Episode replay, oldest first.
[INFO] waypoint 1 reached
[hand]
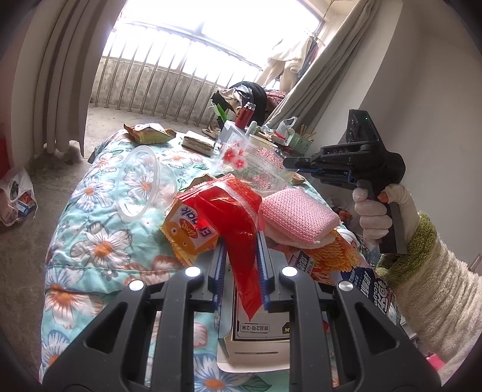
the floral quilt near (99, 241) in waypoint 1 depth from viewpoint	14.6 cm
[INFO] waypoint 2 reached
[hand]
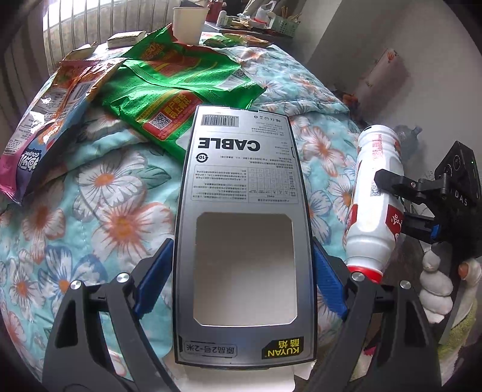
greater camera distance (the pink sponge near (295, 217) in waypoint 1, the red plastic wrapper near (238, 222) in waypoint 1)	The pink sponge
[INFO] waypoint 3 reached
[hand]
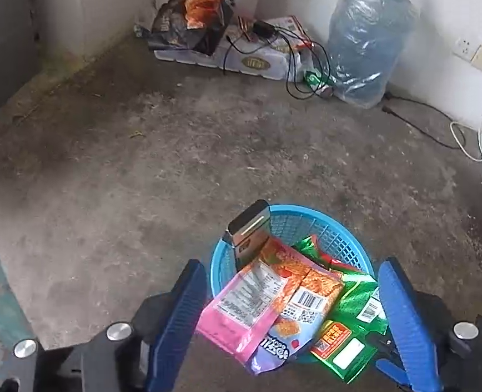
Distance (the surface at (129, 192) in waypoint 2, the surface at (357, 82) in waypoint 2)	168.7 cm
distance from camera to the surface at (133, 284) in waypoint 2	6.4 cm
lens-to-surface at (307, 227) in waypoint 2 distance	10.6 cm
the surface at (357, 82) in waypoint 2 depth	111.1 cm
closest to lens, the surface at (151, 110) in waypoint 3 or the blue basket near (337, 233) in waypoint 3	The blue basket near (337, 233) in waypoint 3
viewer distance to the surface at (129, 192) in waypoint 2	12.4 cm
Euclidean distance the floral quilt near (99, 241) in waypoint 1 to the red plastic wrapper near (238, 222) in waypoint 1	15.4 cm
